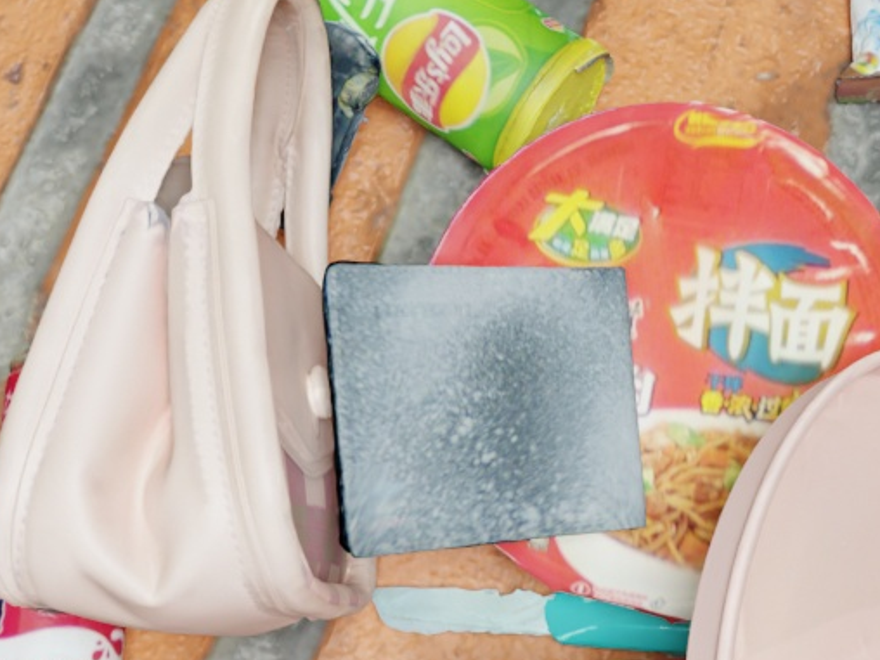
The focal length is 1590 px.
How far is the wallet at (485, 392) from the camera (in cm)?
54.5
